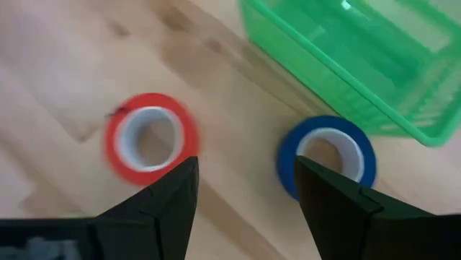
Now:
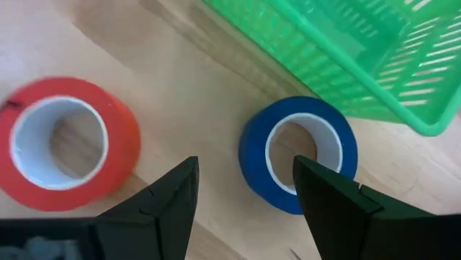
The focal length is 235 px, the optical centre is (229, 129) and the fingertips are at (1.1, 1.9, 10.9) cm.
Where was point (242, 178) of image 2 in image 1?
[279, 182]
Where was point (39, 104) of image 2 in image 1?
[139, 110]
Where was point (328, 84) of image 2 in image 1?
[351, 107]
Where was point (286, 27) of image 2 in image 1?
[316, 62]
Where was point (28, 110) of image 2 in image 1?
[131, 114]
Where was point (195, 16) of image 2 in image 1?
[246, 54]
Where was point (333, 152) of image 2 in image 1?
[354, 162]
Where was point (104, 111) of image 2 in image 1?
[182, 118]
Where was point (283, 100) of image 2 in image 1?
[313, 118]
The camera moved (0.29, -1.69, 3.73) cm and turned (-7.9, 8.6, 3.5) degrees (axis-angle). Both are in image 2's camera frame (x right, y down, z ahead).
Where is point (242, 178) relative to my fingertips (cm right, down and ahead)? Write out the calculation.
Match in image 1: (279, 182)
Lens distortion: small
Corrected for the turn = (279, 182) rotated by (7.9, -8.6, -3.5) degrees = (244, 146)
Shift in y = 146 - 178 = -32 px
Pixels from centre = 146 - 129 = 17 px
Depth = (focal length × move down - pixels from centre × move ahead) / shift = (235 × (-1.69) - 17 × 3.73) / (-32) = (-397.15 - 63.41) / (-32) = -460.56 / (-32) = 14.4 cm
Right of the camera = (x - centre x) × depth / focal length = (242 - 229) × 14.4 / 235 = 0.8 cm
Down from the camera = (y - centre y) × depth / focal length = (178 - 129) × 14.4 / 235 = 3.0 cm
Offset = (right, down, depth) - fingertips = (0.8, 3.0, 14.4) - (1.1, 1.9, 10.9) = (-0.3, 1.1, 3.5) cm
Between the fingers? no
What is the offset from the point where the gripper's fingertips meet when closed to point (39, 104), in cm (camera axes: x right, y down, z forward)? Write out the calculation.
Match in image 1: (139, 110)
Lens distortion: small
Corrected for the turn = (139, 110) rotated by (7.9, -8.6, -3.5) degrees = (91, 81)
Shift in x = 91 - 39 = 52 px
Pixels from centre = 91 - 229 = -138 px
Depth = (focal length × move right - pixels from centre × move ahead) / shift = (235 × 0.29 - (-138) × 3.73) / 52 = (68.15 - (-514.74)) / 52 = 582.89 / 52 = 11.2 cm
Right of the camera = (x - centre x) × depth / focal length = (39 - 229) × 11.2 / 235 = -9.1 cm
Down from the camera = (y - centre y) × depth / focal length = (104 - 129) × 11.2 / 235 = -1.2 cm
Offset = (right, down, depth) - fingertips = (-9.1, -1.2, 11.2) - (1.1, 1.9, 10.9) = (-10.2, -3.1, 0.3) cm
Between the fingers? no
